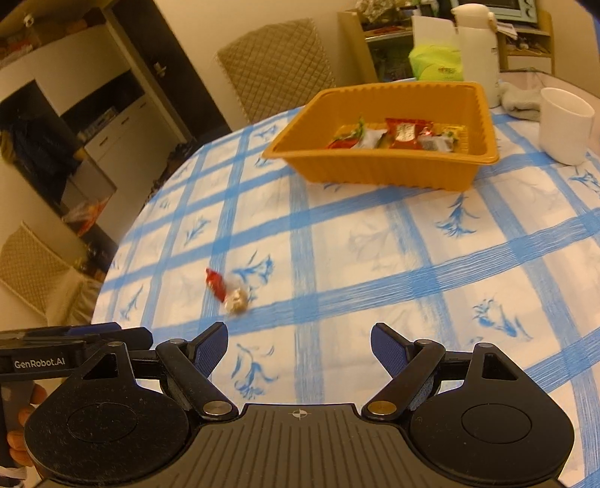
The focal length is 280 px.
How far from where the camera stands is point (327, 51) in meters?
1.06

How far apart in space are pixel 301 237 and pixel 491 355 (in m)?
0.26

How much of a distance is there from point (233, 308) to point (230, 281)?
0.05 meters

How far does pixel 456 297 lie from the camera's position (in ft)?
0.69

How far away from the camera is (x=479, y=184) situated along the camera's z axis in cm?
26.6

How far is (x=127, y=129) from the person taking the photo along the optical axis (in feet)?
6.74

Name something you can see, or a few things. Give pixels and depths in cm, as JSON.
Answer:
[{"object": "orange tray", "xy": [375, 169], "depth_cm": 29.6}]

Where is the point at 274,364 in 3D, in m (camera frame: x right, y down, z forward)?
(-0.023, 0.093, 0.236)

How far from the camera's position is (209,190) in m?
0.47

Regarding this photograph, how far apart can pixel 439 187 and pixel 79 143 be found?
2.47 meters

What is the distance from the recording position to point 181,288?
0.34m

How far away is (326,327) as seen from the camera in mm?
241

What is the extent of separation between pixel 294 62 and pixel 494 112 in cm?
90.0

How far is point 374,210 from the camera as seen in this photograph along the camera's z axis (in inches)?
11.90

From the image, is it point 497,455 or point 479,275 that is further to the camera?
point 479,275

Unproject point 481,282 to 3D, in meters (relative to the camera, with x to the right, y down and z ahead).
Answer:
(0.158, 0.020, 0.207)

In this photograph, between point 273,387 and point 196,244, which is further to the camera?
point 196,244

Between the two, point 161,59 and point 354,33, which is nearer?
point 354,33
